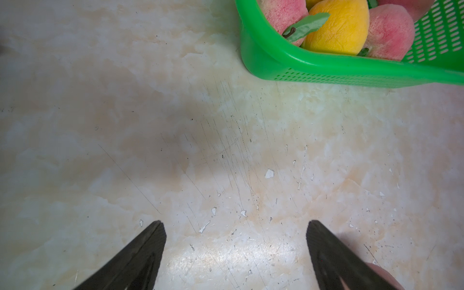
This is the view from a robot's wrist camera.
Prompt: How far does the peach located at 390,36 sit to either side of the jaws? Round it. Answer in a sentence.
Response: My estimate is 8 inches to the right.

Prompt: Shift needed to aim at the green basket located at 281,61, excluding any forward motion? Round it. Answer in a sentence.
Response: You'd go 1 inch to the right and 3 inches up.

Prompt: How far to go forward till I'm level with the green basket located at 281,61? Round it. Tell me briefly.
Response: The green basket located at 281,61: 3 inches.

Prompt: What forward advance puts the fingertips level with the peach located at 390,36? Round it. Tell me briefly.
Response: Roughly 7 inches.

Prompt: In its own camera frame, must the tool tip rise or drop to point straight at the peach located at 390,36? Answer in a sentence.
Response: The gripper should go up.

